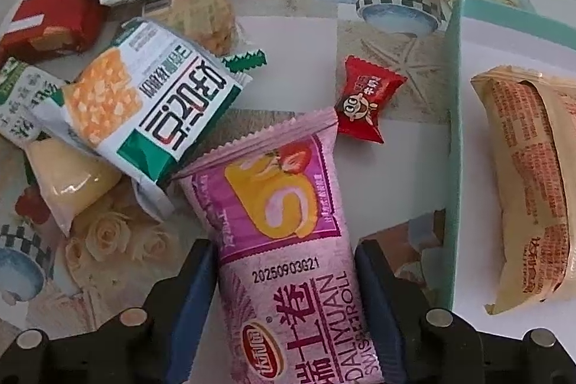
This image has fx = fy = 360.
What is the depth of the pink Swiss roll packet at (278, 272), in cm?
10.8
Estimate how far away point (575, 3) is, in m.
0.189
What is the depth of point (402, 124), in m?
0.157
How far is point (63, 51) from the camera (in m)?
0.188
